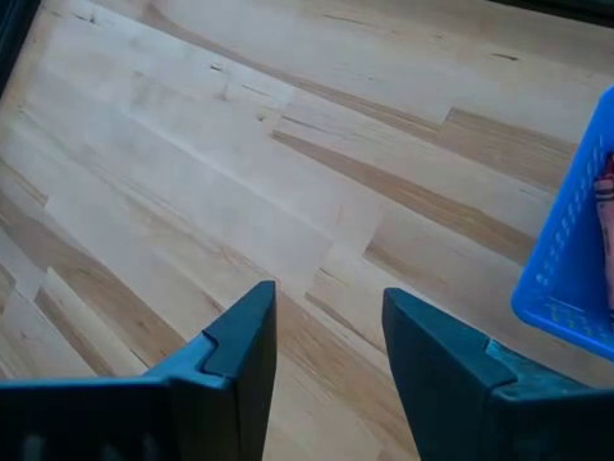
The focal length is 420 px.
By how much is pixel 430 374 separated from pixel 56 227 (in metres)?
0.46

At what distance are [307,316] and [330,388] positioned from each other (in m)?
0.05

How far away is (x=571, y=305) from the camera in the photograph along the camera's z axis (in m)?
0.22

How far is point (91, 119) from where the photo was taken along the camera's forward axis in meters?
0.43

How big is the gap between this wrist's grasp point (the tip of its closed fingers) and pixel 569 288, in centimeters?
17.8

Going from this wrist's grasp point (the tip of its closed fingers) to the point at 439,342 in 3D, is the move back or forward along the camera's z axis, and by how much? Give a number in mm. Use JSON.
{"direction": "back", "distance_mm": 34}

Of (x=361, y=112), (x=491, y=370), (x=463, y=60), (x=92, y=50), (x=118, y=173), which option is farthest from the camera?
(x=92, y=50)

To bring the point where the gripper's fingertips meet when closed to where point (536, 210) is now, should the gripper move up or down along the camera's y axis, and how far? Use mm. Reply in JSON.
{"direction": "up", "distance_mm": 30}

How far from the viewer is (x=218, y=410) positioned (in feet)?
0.17

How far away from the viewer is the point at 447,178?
26.5cm

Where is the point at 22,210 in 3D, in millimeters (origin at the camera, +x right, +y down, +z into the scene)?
(-324, -23, 465)

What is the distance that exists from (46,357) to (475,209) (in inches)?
16.79

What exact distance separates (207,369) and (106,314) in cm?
37.1

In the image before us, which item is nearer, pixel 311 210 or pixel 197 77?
pixel 311 210

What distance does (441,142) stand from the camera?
26.9 centimetres

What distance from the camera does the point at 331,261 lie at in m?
0.29

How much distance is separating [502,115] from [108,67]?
0.38m

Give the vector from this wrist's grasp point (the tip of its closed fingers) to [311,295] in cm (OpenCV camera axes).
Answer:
(-0.6, 2.8, 18.8)

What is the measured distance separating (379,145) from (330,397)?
0.575ft

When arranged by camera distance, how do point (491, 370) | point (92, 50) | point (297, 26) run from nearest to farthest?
point (491, 370), point (297, 26), point (92, 50)

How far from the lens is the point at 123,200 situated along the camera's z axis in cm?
39.4

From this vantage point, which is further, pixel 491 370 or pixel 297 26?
pixel 297 26

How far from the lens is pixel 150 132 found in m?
0.39

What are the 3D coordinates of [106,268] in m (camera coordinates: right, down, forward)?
(-0.191, 0.036, 0.393)

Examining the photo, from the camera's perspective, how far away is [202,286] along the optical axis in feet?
1.12

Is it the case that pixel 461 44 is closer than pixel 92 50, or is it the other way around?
pixel 461 44

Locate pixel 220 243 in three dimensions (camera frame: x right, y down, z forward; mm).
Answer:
(-70, 11, 338)
